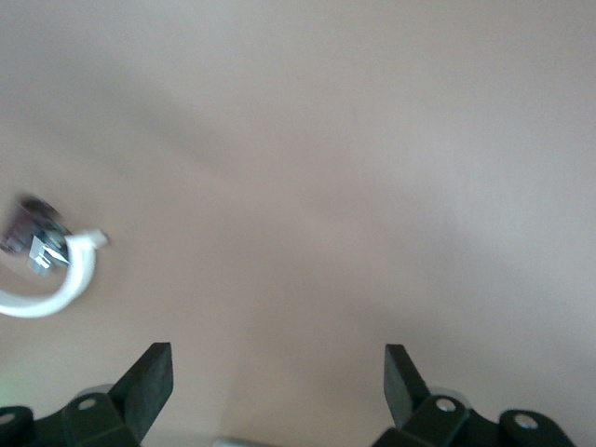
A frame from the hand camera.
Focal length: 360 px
Which is the more distant of point (142, 422) and point (464, 177)?
point (464, 177)
8.9 in: is point (271, 55) farther than that from the camera?
yes
How far back is point (80, 349) relative to point (413, 155), as seen by the camera? Report lengths in inches. No need to be exact.
3
How far off is point (146, 187) from whoever took this picture? Report lengths in inches. No need to be exact.
15
the depth at point (381, 125)? Report lengths in inches. No need to be exact.
14
Q: distance between point (381, 125) and point (271, 55)? Report lengths in inches. No need to be exact.
5
